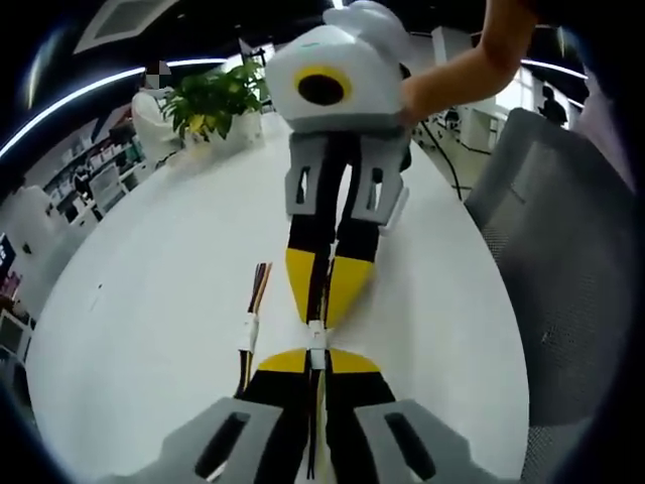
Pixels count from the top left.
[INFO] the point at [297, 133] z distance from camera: 0.144 meters
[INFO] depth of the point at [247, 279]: 0.208 meters
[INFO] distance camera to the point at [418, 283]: 0.176 meters
